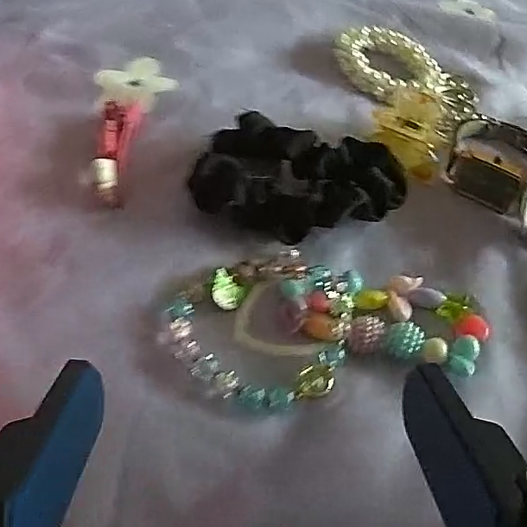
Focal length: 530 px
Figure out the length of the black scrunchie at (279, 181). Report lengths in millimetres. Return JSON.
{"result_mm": 81}
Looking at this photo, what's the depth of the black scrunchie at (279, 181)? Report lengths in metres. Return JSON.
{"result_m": 0.207}
